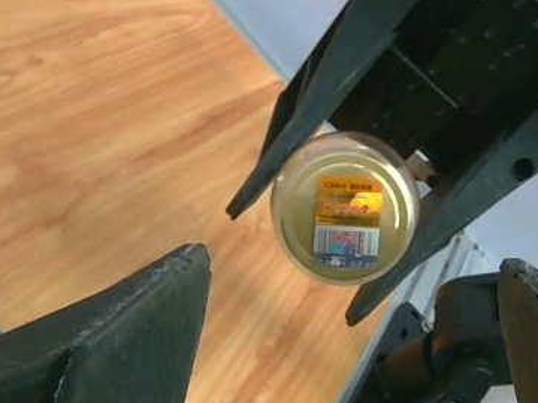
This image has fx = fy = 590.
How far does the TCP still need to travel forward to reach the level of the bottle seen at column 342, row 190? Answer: about 2.4 cm
